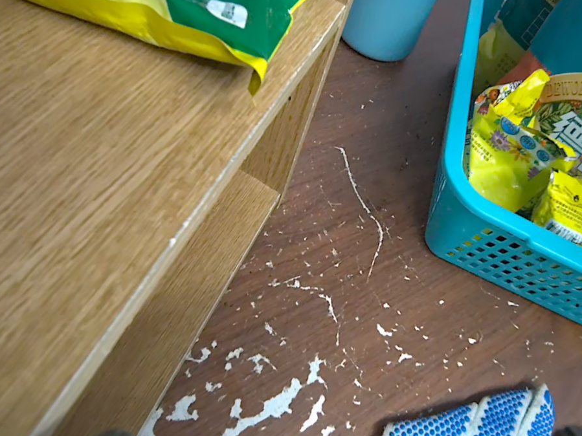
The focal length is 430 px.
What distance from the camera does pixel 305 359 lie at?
0.969ft

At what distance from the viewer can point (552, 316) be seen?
361 millimetres

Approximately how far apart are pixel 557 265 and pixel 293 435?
0.678 feet

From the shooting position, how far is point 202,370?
0.912 ft

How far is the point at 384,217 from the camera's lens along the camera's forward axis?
1.212ft

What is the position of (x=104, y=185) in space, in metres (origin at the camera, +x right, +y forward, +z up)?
(-0.052, 0.131, 0.009)

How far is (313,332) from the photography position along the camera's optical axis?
1.005 feet

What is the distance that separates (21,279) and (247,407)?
189mm

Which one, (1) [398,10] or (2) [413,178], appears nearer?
(2) [413,178]

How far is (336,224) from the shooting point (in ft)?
1.166

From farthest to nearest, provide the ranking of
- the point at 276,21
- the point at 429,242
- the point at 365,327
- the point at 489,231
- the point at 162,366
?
the point at 429,242 → the point at 365,327 → the point at 489,231 → the point at 162,366 → the point at 276,21

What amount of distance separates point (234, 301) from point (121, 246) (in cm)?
18.7

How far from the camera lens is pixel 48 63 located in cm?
14.8

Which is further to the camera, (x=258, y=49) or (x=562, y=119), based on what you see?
(x=562, y=119)

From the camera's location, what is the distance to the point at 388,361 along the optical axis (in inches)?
12.12

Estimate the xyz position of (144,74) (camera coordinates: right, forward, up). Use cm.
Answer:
(-5.0, 15.5, 4.6)

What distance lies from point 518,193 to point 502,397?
136 millimetres

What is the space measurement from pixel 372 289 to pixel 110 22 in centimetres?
24.8

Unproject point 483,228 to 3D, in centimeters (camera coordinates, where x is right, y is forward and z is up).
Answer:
(13.4, 29.1, -0.7)

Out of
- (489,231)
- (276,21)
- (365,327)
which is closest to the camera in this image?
(276,21)

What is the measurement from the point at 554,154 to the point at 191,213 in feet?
0.775

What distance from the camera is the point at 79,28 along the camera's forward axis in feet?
0.521

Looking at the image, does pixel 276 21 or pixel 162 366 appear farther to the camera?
pixel 162 366
